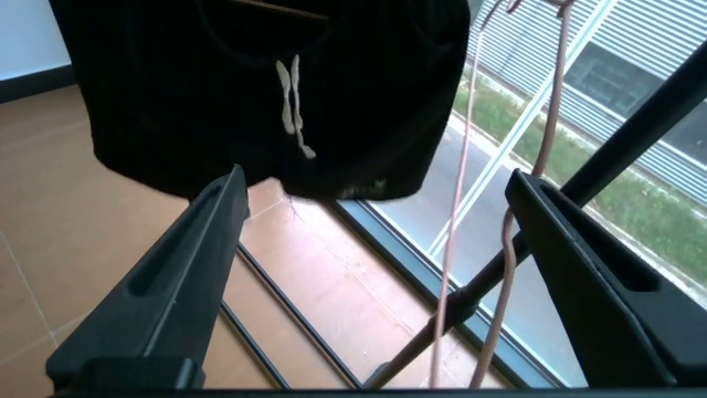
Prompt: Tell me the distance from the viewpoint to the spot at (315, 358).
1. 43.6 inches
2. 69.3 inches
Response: 1. 43.6 inches

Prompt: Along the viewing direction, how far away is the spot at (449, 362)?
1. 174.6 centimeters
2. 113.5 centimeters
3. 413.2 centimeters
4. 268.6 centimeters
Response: 2. 113.5 centimeters

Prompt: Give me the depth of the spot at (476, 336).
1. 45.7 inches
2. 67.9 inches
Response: 1. 45.7 inches

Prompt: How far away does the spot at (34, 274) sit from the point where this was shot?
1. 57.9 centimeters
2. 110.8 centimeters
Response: 2. 110.8 centimeters

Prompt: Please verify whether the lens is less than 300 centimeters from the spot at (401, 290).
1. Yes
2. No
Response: 1. Yes

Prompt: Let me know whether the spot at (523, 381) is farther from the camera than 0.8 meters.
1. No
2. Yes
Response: 2. Yes

